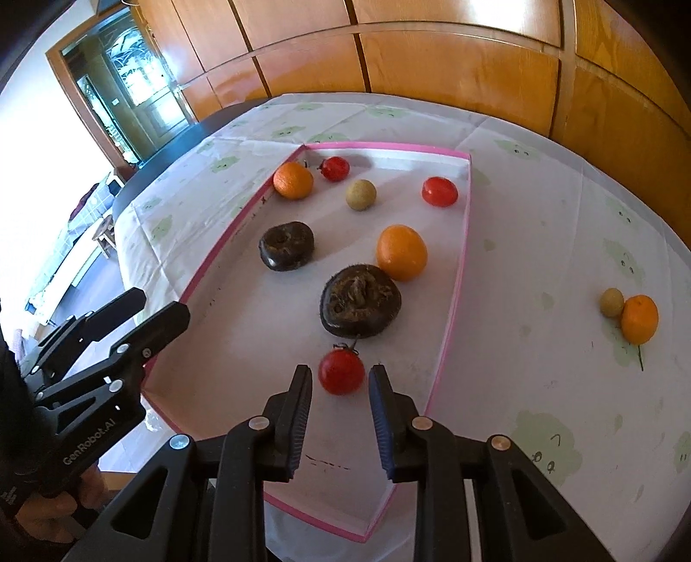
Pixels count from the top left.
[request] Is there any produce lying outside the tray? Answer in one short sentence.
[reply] Yes, a small orange fruit and a tan round one are on the tablecloth to the right.
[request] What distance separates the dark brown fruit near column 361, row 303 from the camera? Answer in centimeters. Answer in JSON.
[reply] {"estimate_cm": 15}
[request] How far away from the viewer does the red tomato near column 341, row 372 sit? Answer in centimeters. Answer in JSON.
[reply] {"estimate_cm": 14}
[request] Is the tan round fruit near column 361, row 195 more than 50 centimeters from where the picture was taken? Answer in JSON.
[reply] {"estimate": false}
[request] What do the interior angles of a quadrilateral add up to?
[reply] 360 degrees
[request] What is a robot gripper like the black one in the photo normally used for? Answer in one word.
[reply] Grasping
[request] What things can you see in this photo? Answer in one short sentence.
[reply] There are black grippers, red, orange, tan and dark brown produce, a shallow pink-edged tray, and a table with a printed white cover.
